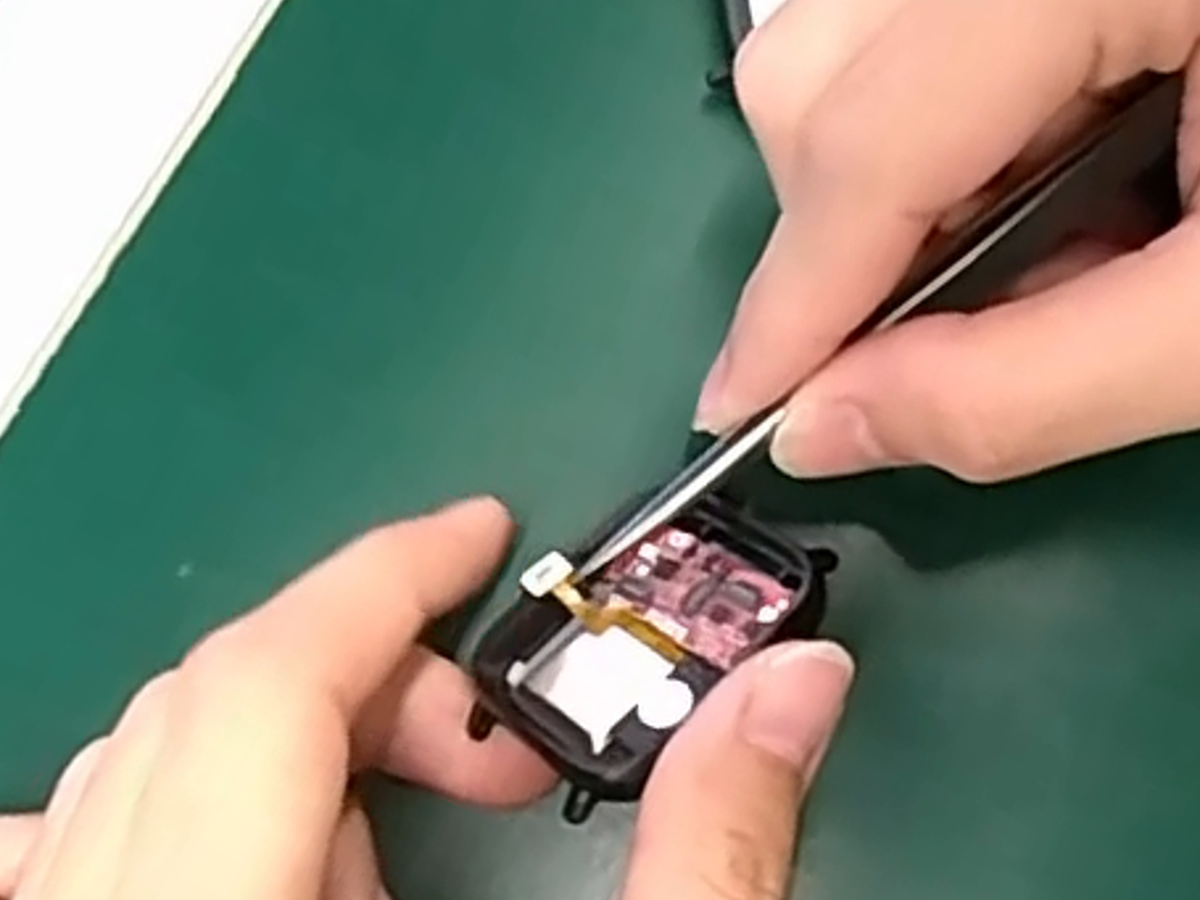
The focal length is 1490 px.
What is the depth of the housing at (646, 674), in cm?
20.4
